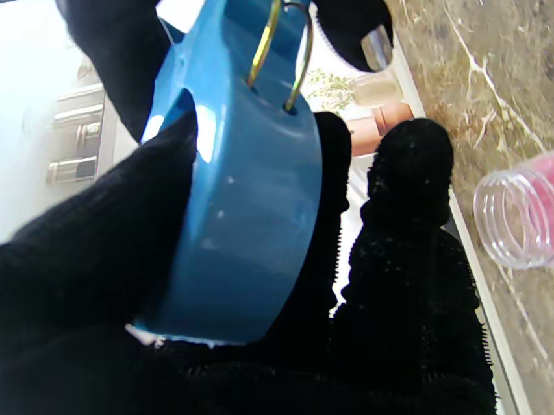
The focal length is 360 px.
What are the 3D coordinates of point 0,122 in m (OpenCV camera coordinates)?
(-0.663, -0.205, 0.805)

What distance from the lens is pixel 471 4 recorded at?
0.40 meters

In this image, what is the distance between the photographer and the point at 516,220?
17.2 centimetres

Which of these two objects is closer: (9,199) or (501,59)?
(501,59)

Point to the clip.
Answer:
(238, 180)

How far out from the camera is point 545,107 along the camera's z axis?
318mm

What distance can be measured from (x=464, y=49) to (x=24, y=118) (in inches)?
35.25

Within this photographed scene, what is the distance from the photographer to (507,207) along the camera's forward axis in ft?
0.58

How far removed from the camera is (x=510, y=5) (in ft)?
1.10

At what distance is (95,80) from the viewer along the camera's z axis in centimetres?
80.4

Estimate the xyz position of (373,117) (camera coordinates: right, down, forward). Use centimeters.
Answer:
(18.7, -17.8, 70.7)

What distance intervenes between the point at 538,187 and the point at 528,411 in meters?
0.41

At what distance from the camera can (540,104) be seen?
1.065 ft

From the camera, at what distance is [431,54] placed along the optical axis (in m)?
0.52

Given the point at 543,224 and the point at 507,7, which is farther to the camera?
the point at 507,7

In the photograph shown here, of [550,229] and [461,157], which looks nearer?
[550,229]

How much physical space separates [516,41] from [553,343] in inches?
11.63

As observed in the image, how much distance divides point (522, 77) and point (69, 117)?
32.54 inches
